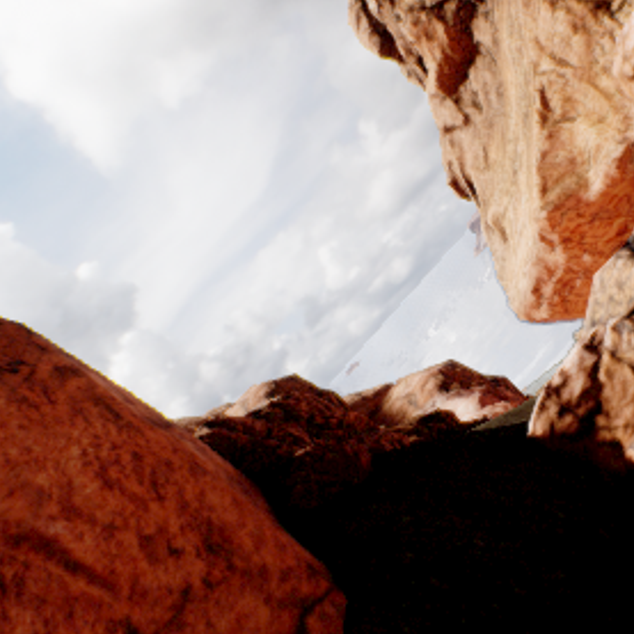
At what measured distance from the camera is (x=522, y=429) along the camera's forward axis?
33.8 ft

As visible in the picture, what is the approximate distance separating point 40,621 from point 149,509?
1.17 metres

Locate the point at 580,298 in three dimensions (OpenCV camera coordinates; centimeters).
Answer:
(1157, -82, 3041)

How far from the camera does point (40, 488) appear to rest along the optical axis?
6898 millimetres

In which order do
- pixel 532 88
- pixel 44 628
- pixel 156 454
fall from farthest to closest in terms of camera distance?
pixel 532 88 > pixel 156 454 > pixel 44 628

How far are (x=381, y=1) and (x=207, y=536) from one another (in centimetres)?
3508

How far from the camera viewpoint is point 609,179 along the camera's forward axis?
85.4 feet

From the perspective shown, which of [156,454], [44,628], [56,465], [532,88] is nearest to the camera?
[44,628]

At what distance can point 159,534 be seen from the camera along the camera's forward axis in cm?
698

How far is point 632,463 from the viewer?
26.7ft

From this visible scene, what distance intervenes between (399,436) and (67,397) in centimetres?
516

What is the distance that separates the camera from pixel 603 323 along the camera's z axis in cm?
980

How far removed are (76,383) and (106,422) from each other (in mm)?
547

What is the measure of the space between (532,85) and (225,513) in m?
25.2

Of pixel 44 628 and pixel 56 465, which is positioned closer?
pixel 44 628

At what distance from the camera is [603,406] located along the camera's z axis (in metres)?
8.80

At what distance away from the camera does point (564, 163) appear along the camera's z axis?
27.4m

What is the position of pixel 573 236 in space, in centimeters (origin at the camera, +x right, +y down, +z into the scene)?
(1045, -327, 2824)

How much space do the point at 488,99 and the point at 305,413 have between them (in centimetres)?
2711

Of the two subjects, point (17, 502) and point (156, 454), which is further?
point (156, 454)

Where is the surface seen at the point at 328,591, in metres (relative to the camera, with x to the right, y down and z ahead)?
(0.17, 2.70, 7.28)

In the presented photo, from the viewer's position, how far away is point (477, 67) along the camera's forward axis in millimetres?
34294

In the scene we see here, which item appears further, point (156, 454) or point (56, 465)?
point (156, 454)
